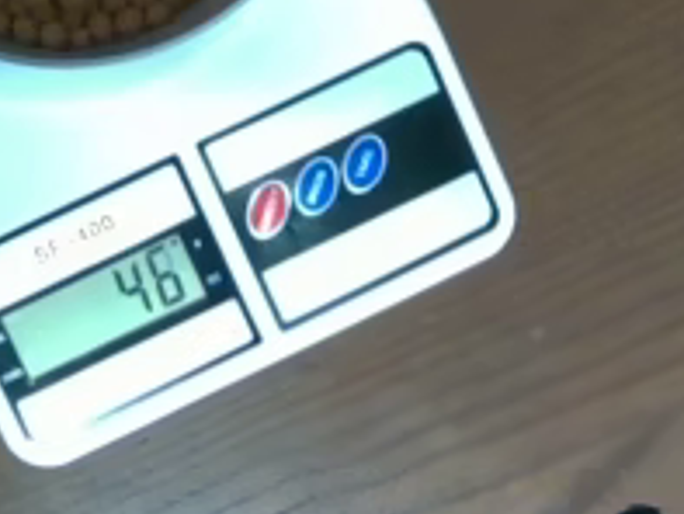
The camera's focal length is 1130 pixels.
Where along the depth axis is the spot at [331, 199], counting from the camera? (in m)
0.309 m
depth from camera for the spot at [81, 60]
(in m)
0.228 m
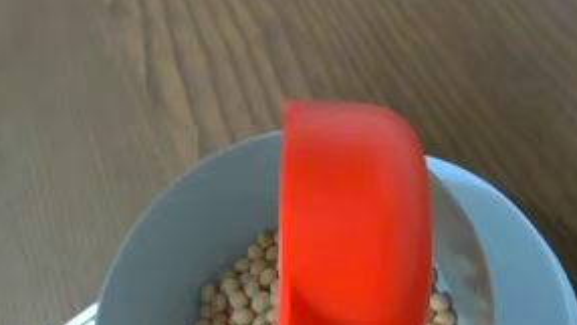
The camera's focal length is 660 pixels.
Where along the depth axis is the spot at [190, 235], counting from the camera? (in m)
0.226 m
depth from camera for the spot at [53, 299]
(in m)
0.315 m
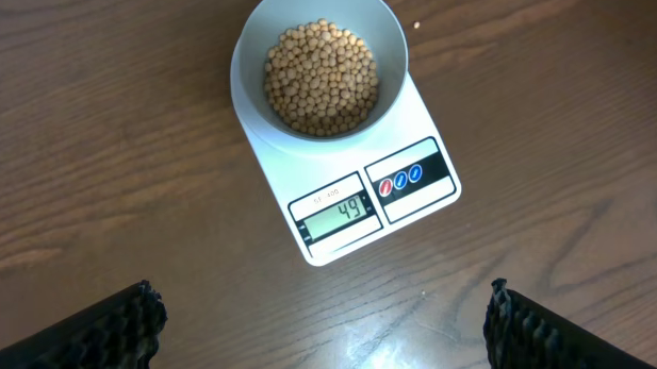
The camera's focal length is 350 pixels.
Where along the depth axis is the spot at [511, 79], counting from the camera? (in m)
0.330 m
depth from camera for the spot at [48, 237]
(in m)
0.308 m
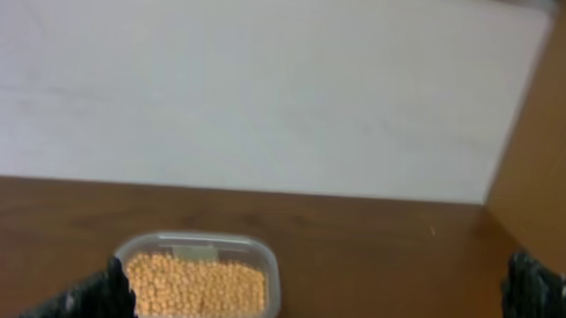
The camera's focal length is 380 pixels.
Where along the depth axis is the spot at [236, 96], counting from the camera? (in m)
0.578 m
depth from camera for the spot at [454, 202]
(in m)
0.722 m
